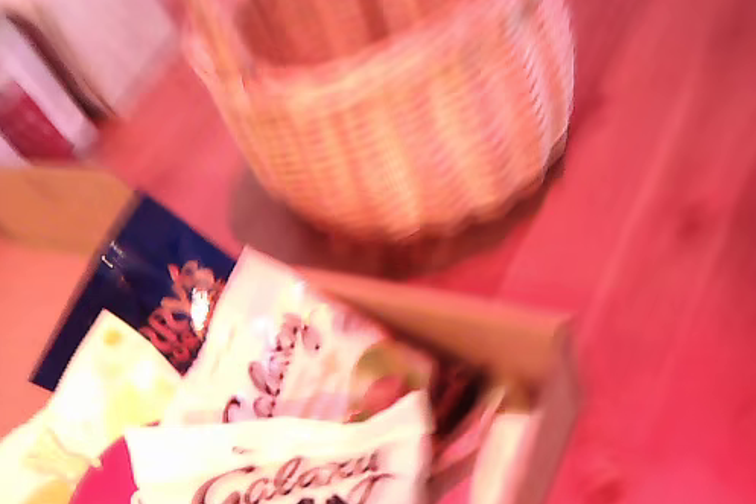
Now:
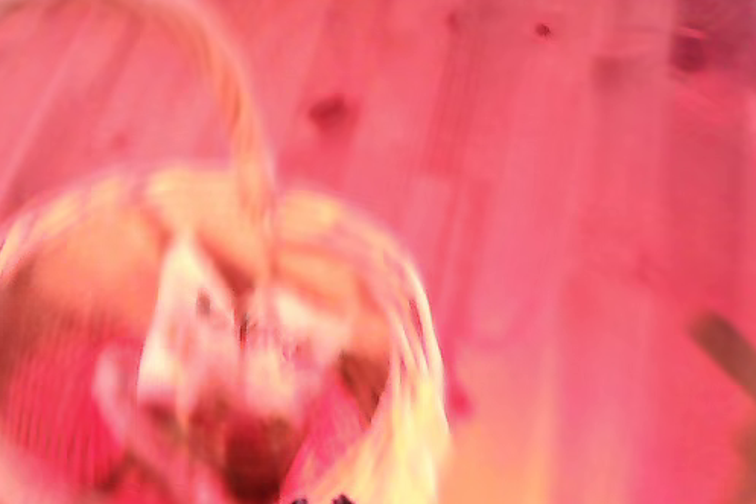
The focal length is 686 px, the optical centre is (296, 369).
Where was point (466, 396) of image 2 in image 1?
[594, 93]
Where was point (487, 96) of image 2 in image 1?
out of view
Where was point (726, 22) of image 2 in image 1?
out of view
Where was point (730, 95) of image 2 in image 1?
out of view
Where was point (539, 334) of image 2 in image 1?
[674, 39]
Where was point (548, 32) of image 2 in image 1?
out of view
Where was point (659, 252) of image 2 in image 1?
out of view
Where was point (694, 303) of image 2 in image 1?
out of view
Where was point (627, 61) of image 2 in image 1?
out of view
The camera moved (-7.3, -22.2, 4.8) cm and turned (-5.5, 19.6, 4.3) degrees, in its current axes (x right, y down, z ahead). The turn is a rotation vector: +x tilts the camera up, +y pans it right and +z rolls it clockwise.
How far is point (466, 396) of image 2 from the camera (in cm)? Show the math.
Match in image 1: (594, 93)
Lens distortion: small
Corrected for the turn = (594, 93) rotated by (5.5, -19.6, -4.3) degrees = (327, 26)
Parallax in y = 26 - 396 = -370 px
Pixels from centre = 26 - 369 = -343 px
Depth = (focal length × move down - pixels from centre × move ahead) / parallax = (686 × (-22.2) - (-343) × 4.8) / (-370) = (-15229.2 - (-1646.4)) / (-370) = -13582.8 / (-370) = 36.7 cm
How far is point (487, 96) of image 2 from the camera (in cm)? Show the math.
Match in image 1: out of view, so can't triangulate
Depth by eye ≈ 44.9 cm
